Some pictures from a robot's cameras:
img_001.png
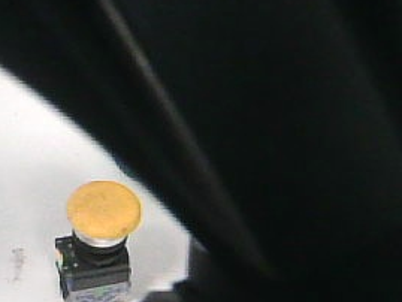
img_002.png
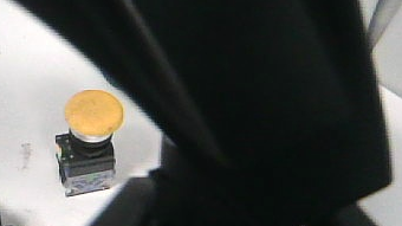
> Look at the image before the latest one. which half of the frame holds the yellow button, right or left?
left
